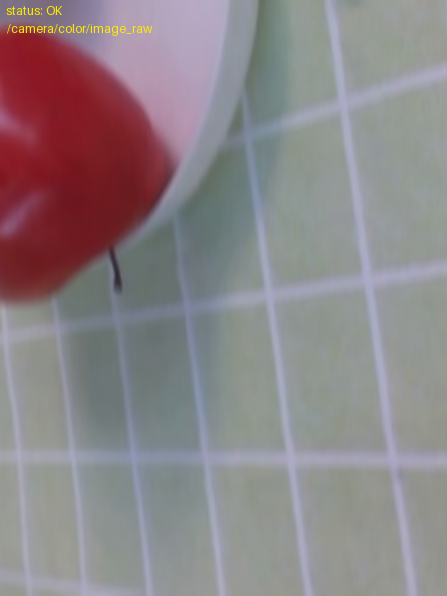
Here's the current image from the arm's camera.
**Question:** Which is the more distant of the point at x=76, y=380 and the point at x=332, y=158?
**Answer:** the point at x=76, y=380

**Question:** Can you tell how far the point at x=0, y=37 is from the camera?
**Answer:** 310 mm

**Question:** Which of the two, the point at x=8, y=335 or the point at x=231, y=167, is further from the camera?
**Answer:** the point at x=8, y=335

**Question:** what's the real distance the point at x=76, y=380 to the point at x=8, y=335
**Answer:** 52 mm

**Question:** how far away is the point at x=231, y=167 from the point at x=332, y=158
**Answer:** 43 mm

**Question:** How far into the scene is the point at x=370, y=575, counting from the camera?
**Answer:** 299 mm

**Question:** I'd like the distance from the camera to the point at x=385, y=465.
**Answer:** 291 mm

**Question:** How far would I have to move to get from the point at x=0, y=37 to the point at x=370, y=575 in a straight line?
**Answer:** 185 mm

